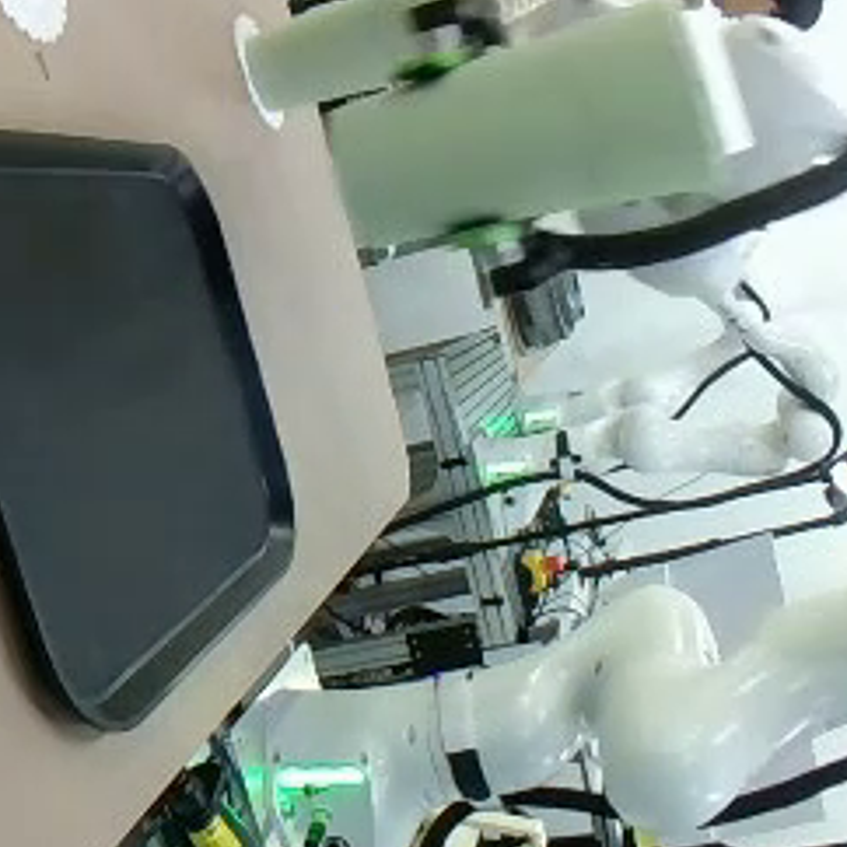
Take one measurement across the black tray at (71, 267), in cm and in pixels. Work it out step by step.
Physical span ~ 26.7 cm
Opposite edges: (31, 135), (190, 664)
Span in pixels = sqrt((190 - 31)**2 + (664 - 135)**2) = 552 px
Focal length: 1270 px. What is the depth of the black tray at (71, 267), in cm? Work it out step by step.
Depth = focal length * physical span / span in pixels = 1270 * 26.7 / 552 = 61.4 cm
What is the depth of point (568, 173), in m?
0.507
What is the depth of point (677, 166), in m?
0.494
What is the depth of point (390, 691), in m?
1.043
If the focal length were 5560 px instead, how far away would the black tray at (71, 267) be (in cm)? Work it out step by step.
Depth = focal length * physical span / span in pixels = 5560 * 26.7 / 552 = 268.9 cm
